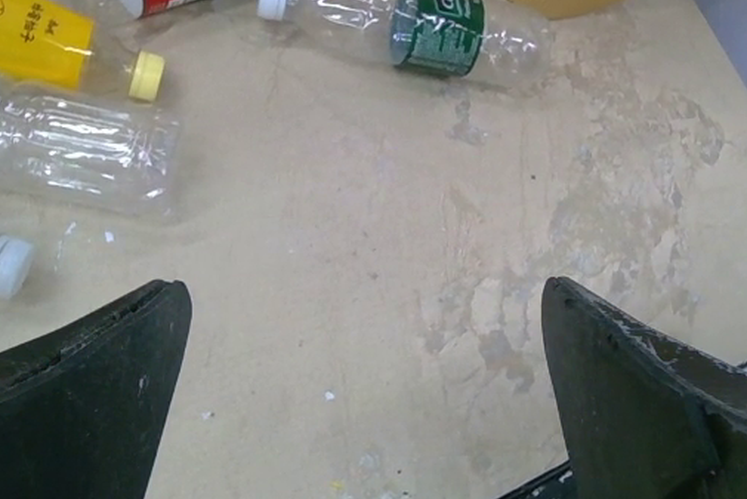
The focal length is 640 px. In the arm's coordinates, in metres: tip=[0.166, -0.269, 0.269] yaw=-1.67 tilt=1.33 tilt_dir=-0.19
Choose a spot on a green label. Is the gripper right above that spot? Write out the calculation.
Green label: pixel (448, 27)
Where the gripper would land: (222, 423)
Gap right in the image ~ 0.123 m
Gap up in the image ~ 0.272 m
Image right, in the arm's axes = (cos(yaw), sin(yaw)) = (cos(-1.67), sin(-1.67)) = (-0.099, -0.995)
Image up, in the arm's axes = (-sin(yaw), cos(yaw)) = (0.995, -0.099)
Move = gap right * image right + gap up * image up = 0.123 * (-0.099, -0.995) + 0.272 * (0.995, -0.099) = (0.258, -0.149) m
New position = tip + move = (0.166, -0.269) + (0.258, -0.149) = (0.424, -0.418) m
Distance to move = sqrt(0.258**2 + (-0.149)**2) = 0.298 m
Lined up (within 0.02 m)? 0.298 >= 0.02, so no
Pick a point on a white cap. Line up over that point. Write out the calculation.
White cap: pixel (9, 256)
Where the gripper would land: (222, 423)
Gap right in the image ~ -0.120 m
Gap up in the image ~ 0.069 m
Image right, in the arm's axes = (cos(yaw), sin(yaw)) = (cos(-1.67), sin(-1.67)) = (-0.099, -0.995)
Image up, in the arm's axes = (-sin(yaw), cos(yaw)) = (0.995, -0.099)
Move = gap right * image right + gap up * image up = -0.120 * (-0.099, -0.995) + 0.069 * (0.995, -0.099) = (0.081, 0.113) m
New position = tip + move = (0.166, -0.269) + (0.081, 0.113) = (0.247, -0.156) m
Distance to move = sqrt(0.081**2 + 0.113**2) = 0.139 m
Lined up already (within 0.02 m)? 0.139 >= 0.02, so no
